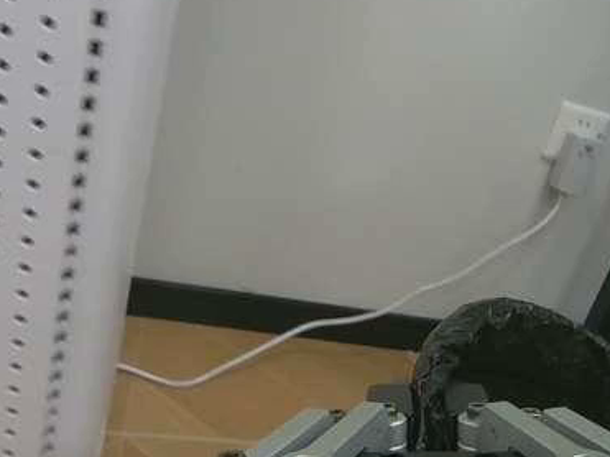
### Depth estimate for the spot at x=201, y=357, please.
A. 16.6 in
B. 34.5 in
B. 34.5 in

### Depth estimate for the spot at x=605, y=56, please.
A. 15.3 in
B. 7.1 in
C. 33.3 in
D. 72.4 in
C. 33.3 in

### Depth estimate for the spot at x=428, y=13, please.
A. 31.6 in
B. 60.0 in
A. 31.6 in

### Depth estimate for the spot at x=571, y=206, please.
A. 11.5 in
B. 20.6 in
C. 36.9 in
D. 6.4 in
C. 36.9 in

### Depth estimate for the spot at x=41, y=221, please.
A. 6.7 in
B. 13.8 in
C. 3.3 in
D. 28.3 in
B. 13.8 in

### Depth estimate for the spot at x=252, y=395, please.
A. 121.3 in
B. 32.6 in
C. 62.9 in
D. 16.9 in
B. 32.6 in

